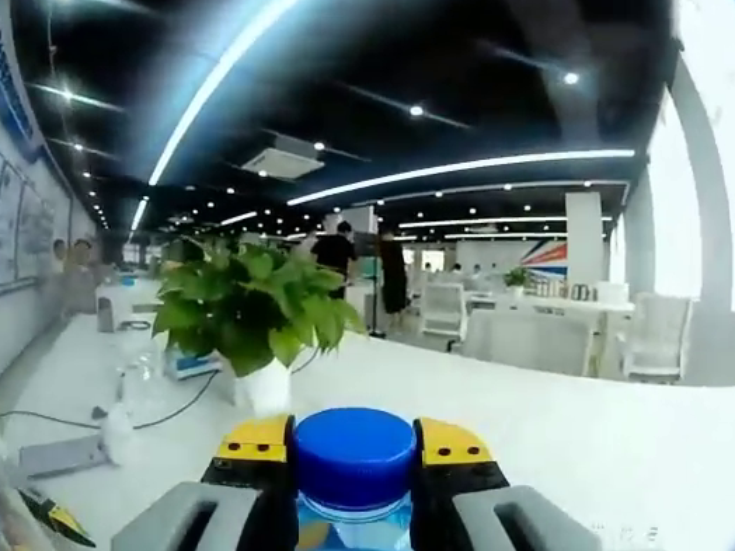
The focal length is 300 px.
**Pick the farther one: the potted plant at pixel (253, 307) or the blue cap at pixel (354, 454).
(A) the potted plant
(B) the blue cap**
A

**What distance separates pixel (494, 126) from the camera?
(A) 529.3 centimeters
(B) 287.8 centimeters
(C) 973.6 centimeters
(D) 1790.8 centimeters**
B

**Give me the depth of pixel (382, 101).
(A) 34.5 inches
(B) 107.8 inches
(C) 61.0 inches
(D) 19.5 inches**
B

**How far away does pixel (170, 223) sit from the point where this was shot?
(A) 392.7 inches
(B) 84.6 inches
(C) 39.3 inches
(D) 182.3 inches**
D

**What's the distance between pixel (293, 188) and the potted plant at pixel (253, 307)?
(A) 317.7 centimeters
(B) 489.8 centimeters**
B

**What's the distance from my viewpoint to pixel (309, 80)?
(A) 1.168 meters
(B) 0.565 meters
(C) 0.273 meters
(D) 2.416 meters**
D

